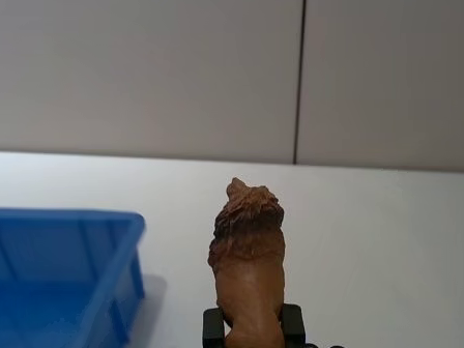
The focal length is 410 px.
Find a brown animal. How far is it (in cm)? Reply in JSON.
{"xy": [248, 248], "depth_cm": 16.9}
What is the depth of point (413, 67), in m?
0.460
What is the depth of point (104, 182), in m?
0.513
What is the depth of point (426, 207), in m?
0.452
